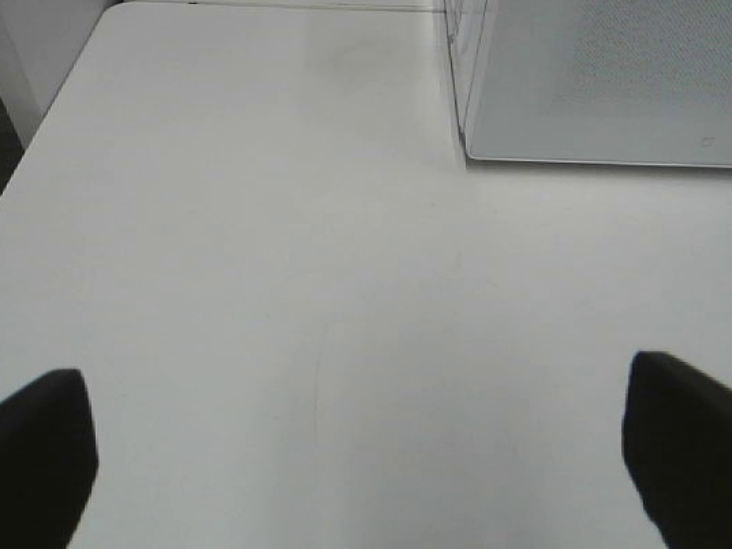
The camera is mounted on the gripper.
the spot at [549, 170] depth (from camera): 0.536 metres
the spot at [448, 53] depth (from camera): 0.634 metres
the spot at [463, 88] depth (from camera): 0.515 metres
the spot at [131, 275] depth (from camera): 0.460 metres
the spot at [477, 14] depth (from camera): 0.452 metres
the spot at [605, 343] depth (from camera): 0.437 metres
